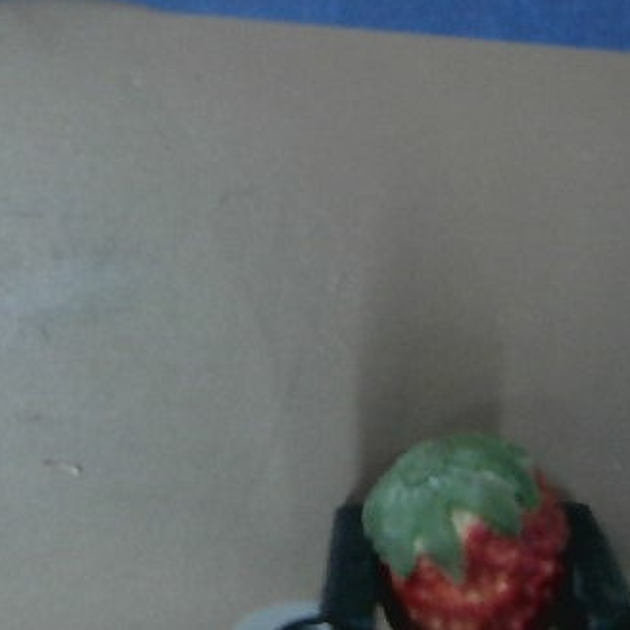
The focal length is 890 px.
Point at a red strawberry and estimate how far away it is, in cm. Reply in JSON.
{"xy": [465, 525], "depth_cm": 12.8}
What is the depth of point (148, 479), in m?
0.151
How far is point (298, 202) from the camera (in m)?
0.141
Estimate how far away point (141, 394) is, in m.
0.148
